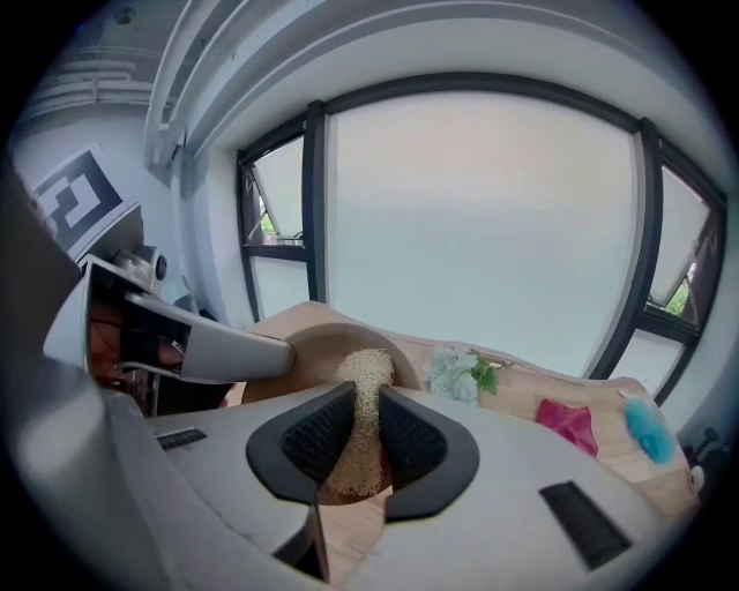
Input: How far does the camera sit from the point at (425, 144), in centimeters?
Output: About 59.5 centimeters
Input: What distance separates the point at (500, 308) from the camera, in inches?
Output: About 26.0 inches
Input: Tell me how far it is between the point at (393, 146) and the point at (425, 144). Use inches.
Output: About 5.9 inches
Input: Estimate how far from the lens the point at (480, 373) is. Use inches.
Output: About 11.2 inches
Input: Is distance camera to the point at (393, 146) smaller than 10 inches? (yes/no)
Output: No
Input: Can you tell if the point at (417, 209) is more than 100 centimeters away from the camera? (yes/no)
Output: No
